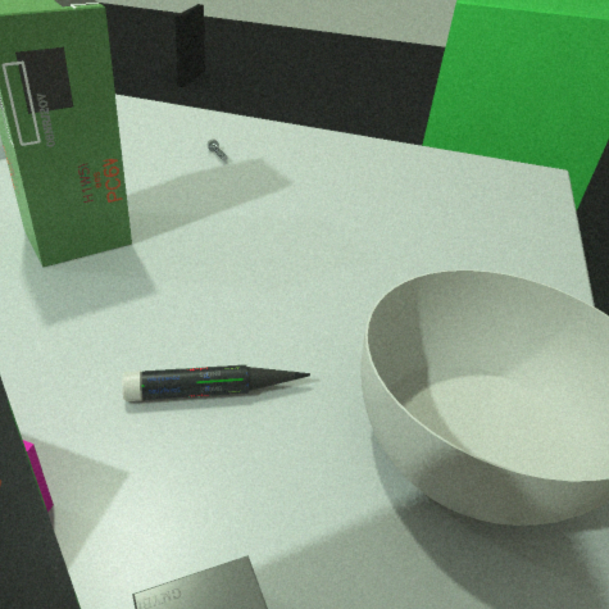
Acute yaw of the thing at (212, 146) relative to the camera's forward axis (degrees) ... 33
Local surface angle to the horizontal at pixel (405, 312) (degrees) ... 81
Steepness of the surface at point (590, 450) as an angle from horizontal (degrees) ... 58
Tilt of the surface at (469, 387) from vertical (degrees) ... 90
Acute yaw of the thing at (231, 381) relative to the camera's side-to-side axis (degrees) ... 11
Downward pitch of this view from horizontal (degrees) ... 39
